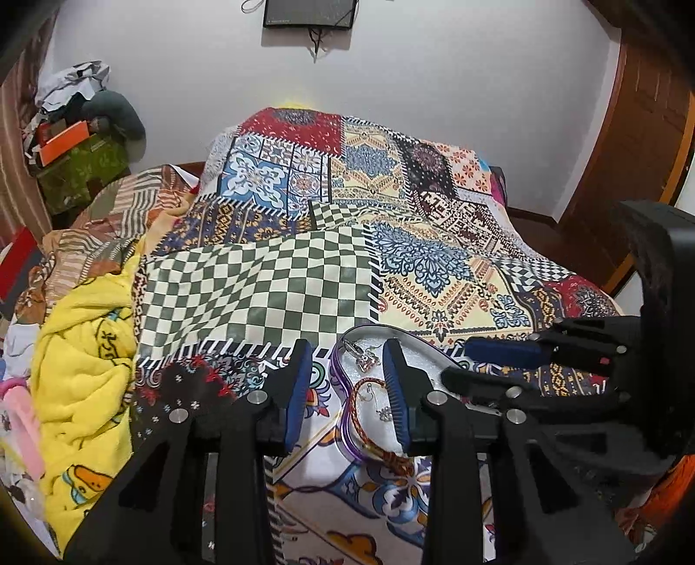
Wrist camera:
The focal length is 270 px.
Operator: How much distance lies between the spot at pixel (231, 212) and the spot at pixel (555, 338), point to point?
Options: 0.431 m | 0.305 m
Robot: 0.431 m
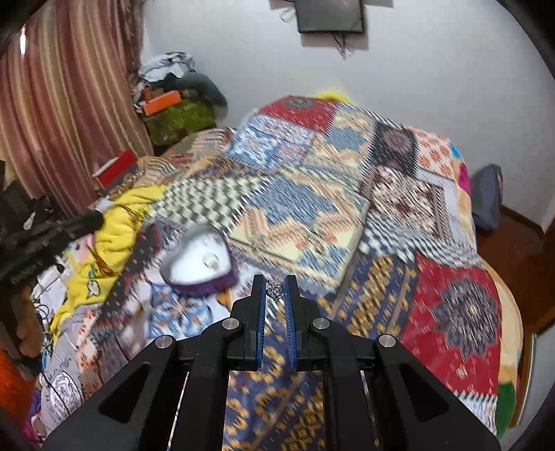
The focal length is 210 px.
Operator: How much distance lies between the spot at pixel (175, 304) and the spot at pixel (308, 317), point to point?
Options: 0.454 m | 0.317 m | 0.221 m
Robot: 0.221 m
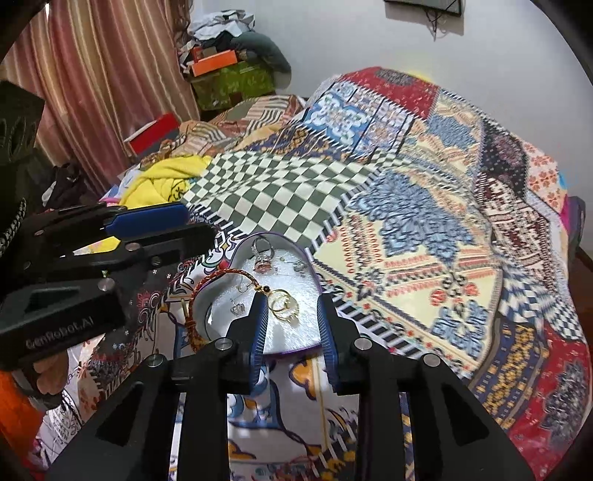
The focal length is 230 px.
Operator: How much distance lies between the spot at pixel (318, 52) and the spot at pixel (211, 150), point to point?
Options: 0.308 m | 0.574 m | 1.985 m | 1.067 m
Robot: 1.067 m
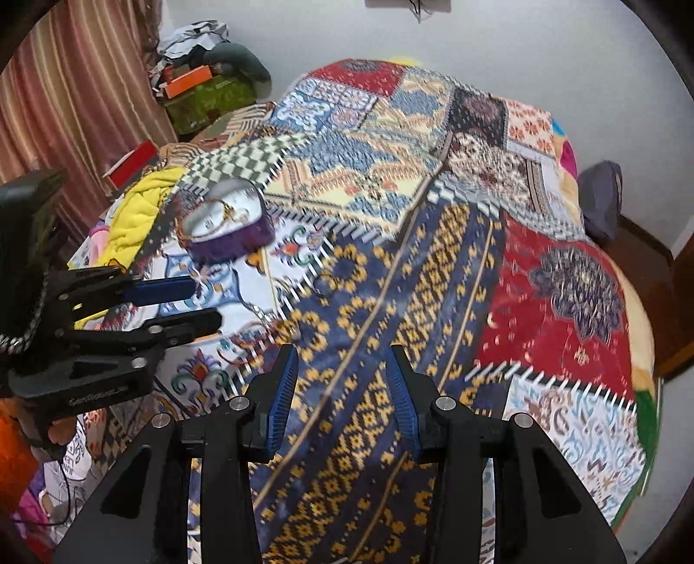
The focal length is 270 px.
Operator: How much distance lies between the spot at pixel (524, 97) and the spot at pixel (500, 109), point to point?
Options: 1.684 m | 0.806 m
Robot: 0.806 m
